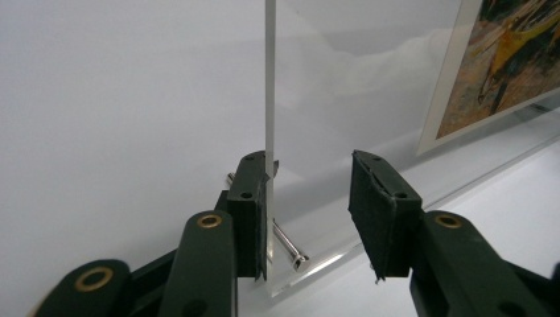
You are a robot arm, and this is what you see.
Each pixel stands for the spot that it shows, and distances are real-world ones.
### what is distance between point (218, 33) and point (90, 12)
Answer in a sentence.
I'd say 10.2 centimeters.

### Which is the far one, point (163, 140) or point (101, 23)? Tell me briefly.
Probably point (101, 23).

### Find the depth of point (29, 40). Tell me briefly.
19.7 centimeters, roughly.

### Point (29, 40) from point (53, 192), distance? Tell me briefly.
Estimated: 13.0 centimeters.

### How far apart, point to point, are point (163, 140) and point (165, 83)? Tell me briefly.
Estimated: 5.2 centimeters.

